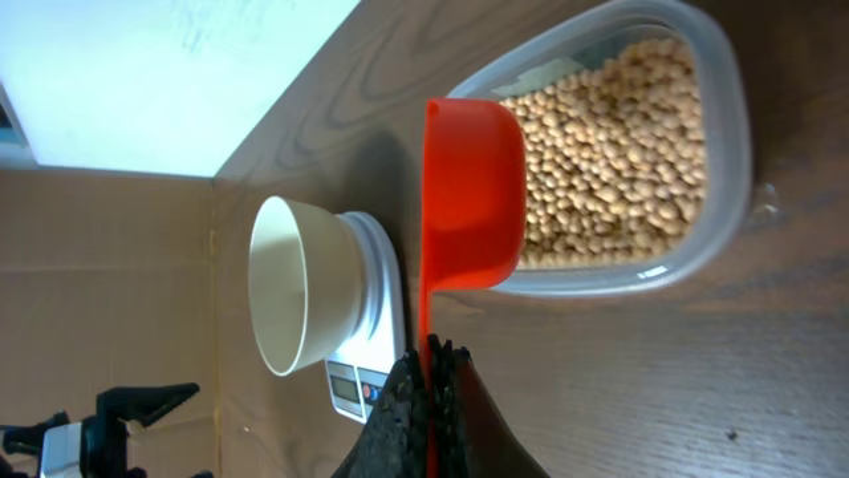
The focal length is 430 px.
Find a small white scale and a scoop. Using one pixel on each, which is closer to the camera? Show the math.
Small white scale: pixel (361, 363), depth ≈ 44.2 cm
Scoop: pixel (472, 163), depth ≈ 10.1 cm
Compare the depths: 10.1 < 44.2
Closer to the camera: scoop
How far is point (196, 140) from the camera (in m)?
0.863
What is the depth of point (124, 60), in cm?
56.5
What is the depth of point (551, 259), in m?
0.219
